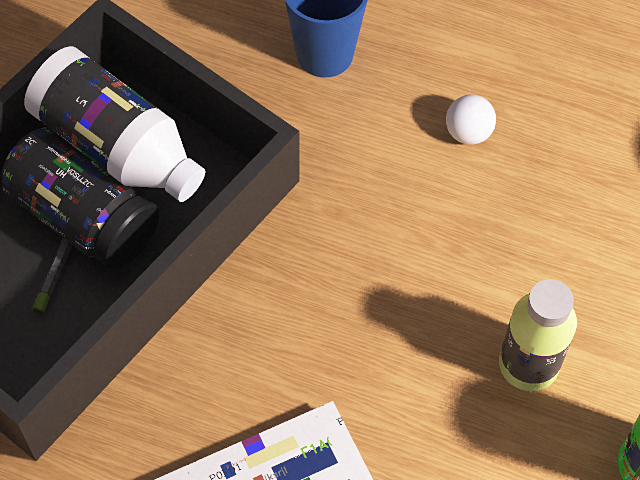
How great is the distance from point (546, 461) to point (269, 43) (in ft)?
1.377

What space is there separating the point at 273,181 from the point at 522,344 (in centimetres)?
23.2

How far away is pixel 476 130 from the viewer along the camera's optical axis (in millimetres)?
1147

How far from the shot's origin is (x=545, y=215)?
45.16 inches

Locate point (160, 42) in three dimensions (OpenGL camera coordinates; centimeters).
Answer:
(-12.4, 15.3, -113.0)

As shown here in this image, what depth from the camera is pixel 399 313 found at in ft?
3.630

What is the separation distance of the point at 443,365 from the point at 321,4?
0.320 m

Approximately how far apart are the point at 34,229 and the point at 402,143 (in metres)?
0.300

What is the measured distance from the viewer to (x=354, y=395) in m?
1.075

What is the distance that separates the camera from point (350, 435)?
1041 mm

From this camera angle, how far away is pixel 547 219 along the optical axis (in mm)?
1145

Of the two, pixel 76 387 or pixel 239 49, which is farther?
pixel 239 49

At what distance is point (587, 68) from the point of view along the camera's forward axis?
3.979ft

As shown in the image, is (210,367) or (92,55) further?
(92,55)

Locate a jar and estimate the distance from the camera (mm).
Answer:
(79, 199), 1075 mm

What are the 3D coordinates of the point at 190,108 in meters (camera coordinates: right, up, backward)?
(-0.104, 0.105, -1.168)

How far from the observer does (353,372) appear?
1.083 meters

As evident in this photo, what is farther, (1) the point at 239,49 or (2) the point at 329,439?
(1) the point at 239,49
